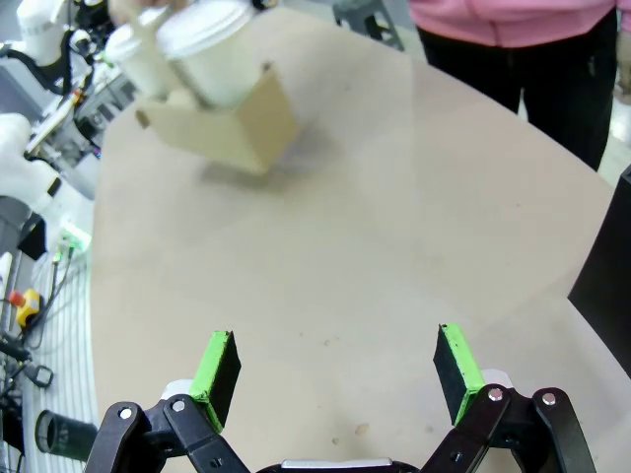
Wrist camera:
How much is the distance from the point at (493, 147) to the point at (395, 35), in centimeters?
roughly 224.7 cm
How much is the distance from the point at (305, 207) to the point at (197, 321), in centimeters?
roughly 16.9 cm
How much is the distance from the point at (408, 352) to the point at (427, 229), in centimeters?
roughly 11.5 cm
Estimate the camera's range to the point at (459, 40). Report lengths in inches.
roughly 17.1 in
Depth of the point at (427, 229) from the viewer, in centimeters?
roughly 31.7 cm
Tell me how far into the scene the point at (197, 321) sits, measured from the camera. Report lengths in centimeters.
roughly 36.2 cm
